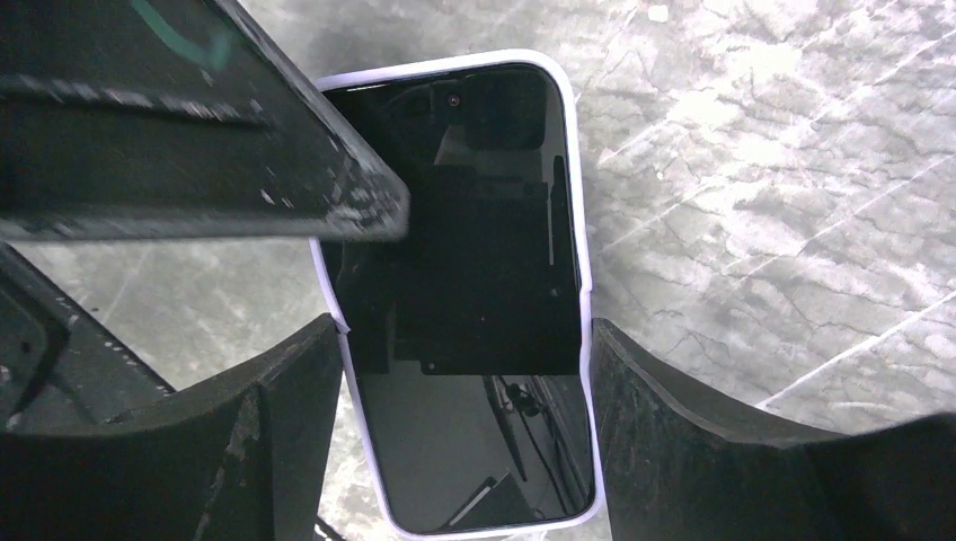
Sideways distance, fingertips to the phone (mm)? Answer: 2 left
